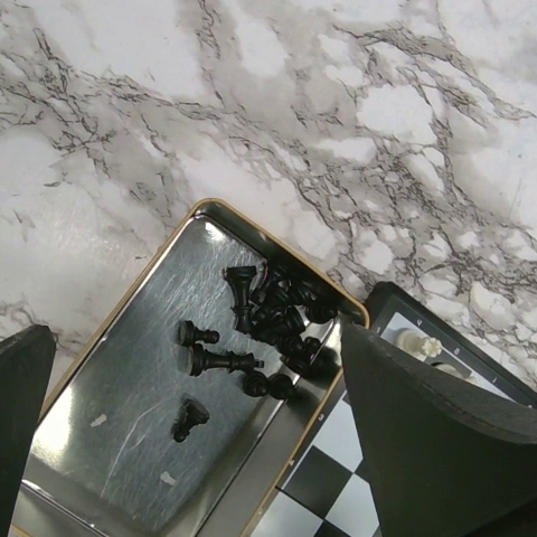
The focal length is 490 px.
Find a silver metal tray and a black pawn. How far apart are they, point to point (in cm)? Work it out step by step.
Silver metal tray: pixel (121, 480), depth ≈ 28.2 cm
Black pawn: pixel (192, 411), depth ≈ 28.1 cm
Offset across the image ≈ 5.9 cm
Depth offset = 28.2 - 28.1 = 0.1 cm
Straight-line distance = sqrt(offset across the image^2 + depth offset^2) = sqrt(5.9^2 + 0.1^2) = 5.9 cm
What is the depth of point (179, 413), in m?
0.289
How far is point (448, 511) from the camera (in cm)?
8.1
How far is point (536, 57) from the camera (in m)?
0.343
